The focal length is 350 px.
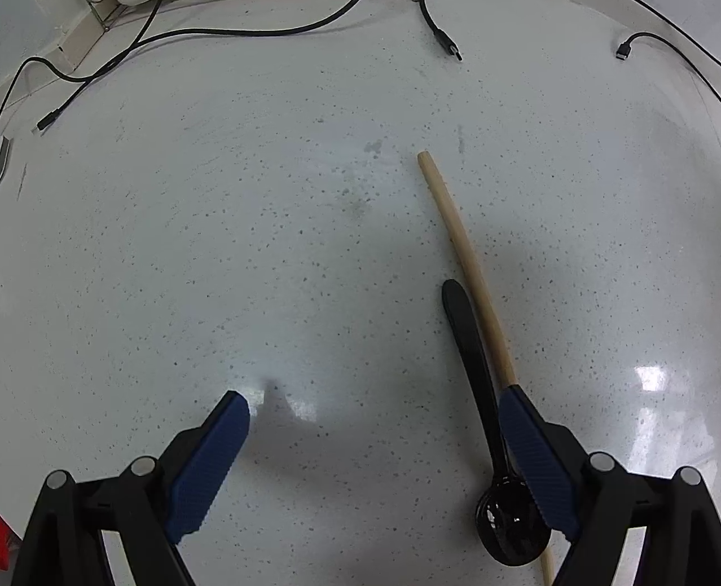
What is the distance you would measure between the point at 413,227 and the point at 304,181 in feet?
0.182

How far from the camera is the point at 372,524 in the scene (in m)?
0.126

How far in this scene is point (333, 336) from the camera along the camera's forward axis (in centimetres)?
14.3

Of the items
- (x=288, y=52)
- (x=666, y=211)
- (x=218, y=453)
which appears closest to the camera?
(x=218, y=453)

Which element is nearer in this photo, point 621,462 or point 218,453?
point 218,453

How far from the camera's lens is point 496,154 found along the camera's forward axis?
15.7 centimetres

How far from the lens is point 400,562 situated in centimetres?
12.1

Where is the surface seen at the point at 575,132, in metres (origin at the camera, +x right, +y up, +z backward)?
(0.121, 0.093, -0.154)

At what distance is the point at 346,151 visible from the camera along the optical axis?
0.160 meters

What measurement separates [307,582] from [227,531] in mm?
45

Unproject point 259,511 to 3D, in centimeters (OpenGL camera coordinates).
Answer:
(-4.6, -9.7, -12.8)

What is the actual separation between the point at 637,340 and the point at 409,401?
12.3 centimetres

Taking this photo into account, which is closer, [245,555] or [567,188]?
[245,555]

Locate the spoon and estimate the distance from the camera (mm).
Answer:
[479, 376], 133 mm

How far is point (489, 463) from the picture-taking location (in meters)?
0.129

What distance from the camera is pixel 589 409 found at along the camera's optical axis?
130 millimetres

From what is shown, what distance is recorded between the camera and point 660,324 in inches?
5.26

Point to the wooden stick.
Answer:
(466, 258)

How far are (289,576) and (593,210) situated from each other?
0.782 feet
